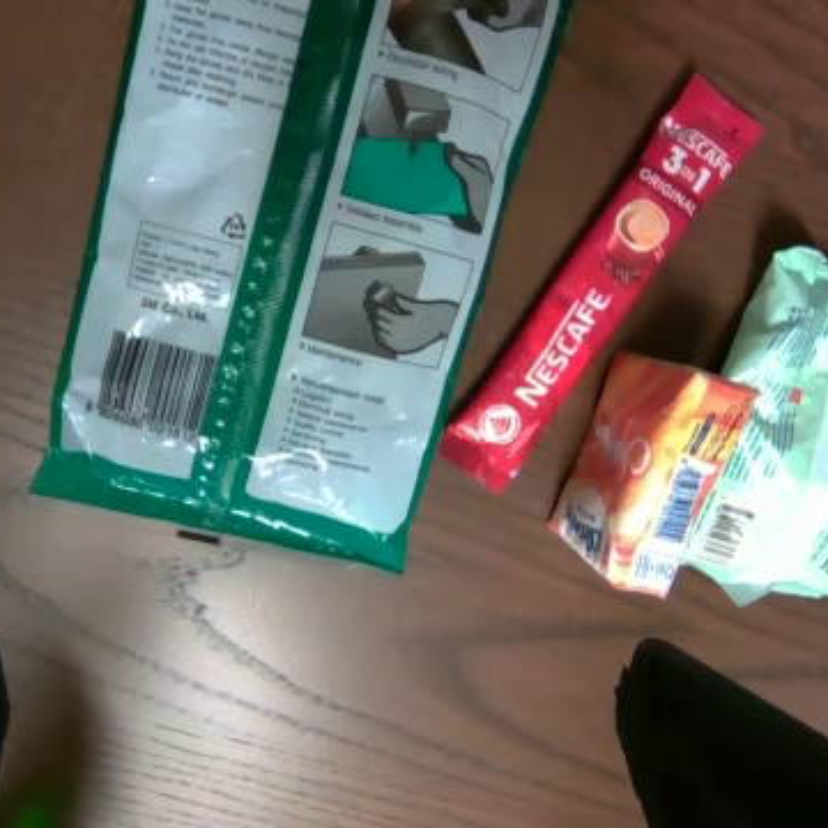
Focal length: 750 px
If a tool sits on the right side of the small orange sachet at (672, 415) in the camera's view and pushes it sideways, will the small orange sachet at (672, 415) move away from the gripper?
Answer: no
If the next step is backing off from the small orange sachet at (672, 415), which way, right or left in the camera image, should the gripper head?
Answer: left
